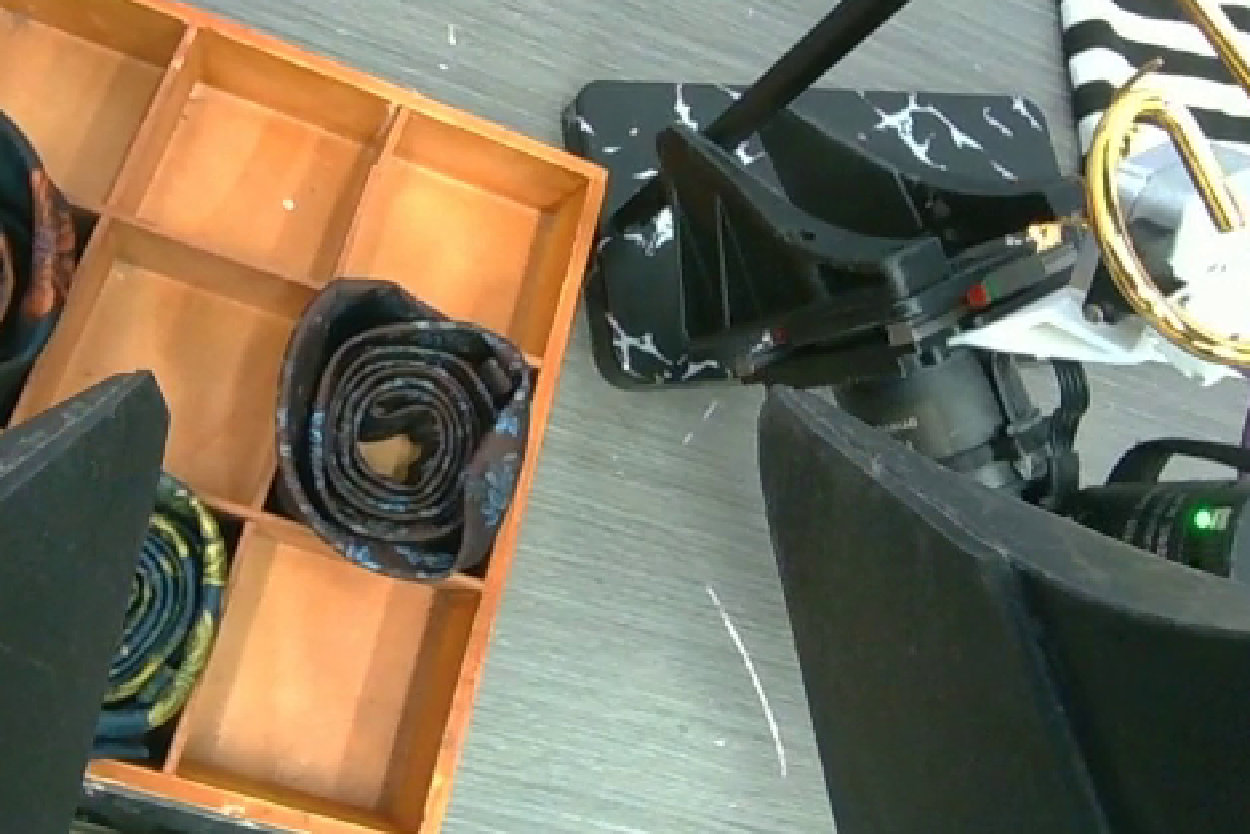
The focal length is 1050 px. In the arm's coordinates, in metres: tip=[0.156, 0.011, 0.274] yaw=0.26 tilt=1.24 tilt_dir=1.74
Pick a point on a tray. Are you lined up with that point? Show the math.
Tray: pixel (241, 171)
Spot straight below the gripper: (285, 556)
Gap right in the image ≈ -0.029 m
Gap up in the image ≈ 0.153 m
Image right, in the arm's axes = (cos(yaw), sin(yaw)) = (cos(0.26), sin(0.26)) = (0.966, 0.257)
Image up, in the arm's axes = (-sin(yaw), cos(yaw)) = (-0.257, 0.966)
Move = gap right × image right + gap up × image up = -0.029 × (0.966, 0.257) + 0.153 × (-0.257, 0.966) = (-0.067, 0.140) m
New position = tip + move = (0.156, 0.011) + (-0.067, 0.140) = (0.089, 0.151) m
Distance to move = √((-0.067)² + 0.140²) = 0.155 m
Lined up (within 0.02 m)? 0.155 ≥ 0.02, so no
